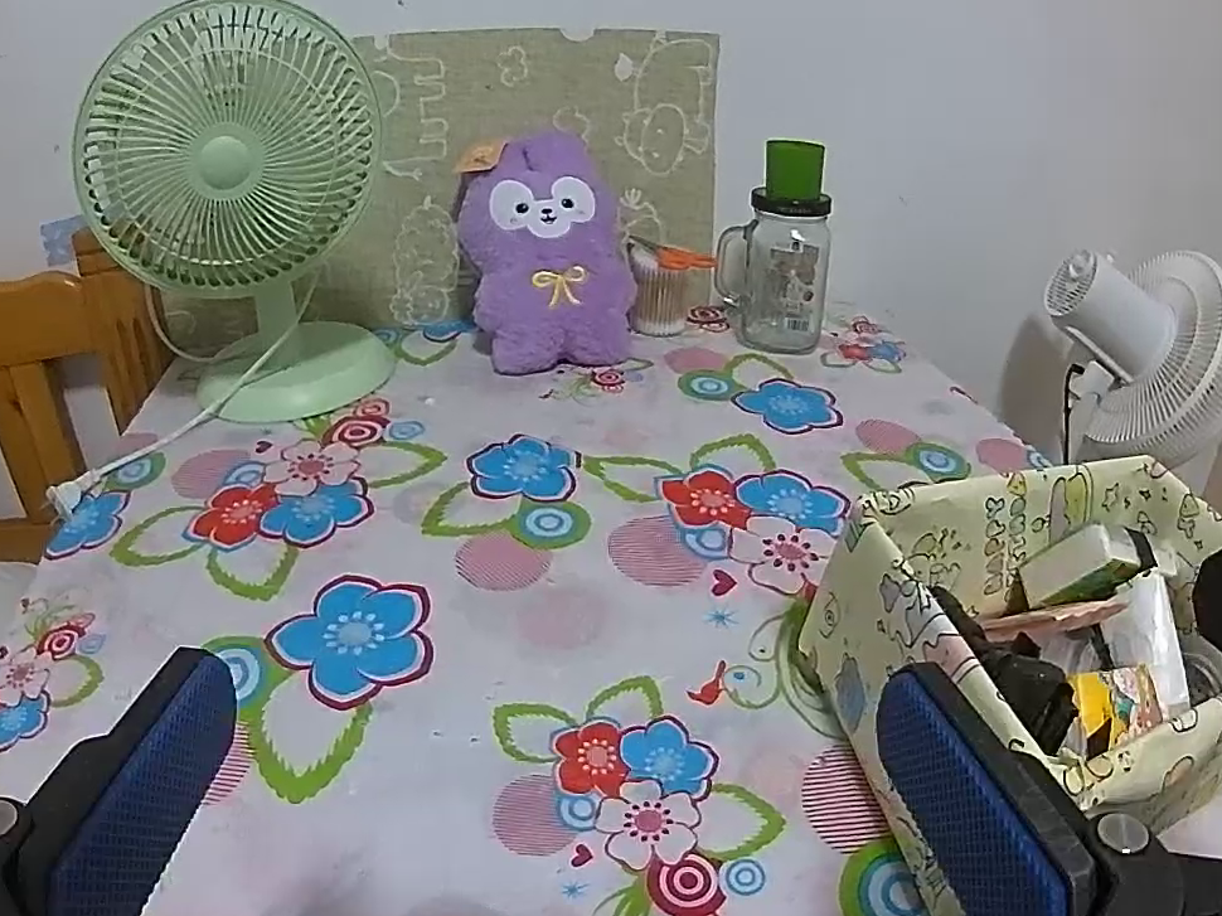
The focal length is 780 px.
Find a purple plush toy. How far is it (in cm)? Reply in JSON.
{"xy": [539, 216], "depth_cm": 63.4}
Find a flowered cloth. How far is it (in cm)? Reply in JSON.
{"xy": [539, 887], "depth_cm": 25.2}
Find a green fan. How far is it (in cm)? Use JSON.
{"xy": [231, 125], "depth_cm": 43.7}
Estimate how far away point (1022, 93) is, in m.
0.73
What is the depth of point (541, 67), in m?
0.67
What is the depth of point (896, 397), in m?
0.60
